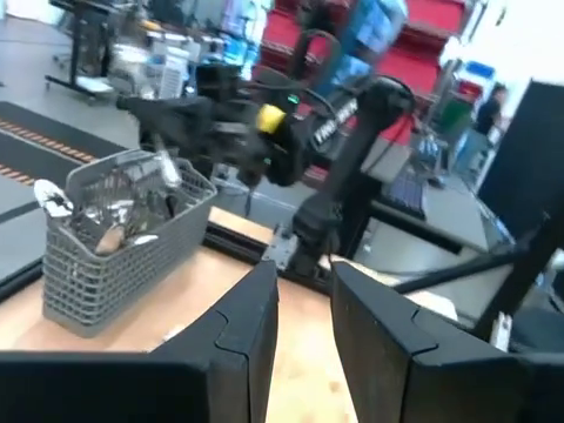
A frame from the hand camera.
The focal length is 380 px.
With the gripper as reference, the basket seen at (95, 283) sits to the left.
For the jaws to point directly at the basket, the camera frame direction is down.
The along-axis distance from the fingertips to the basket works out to 31.0 centimeters.
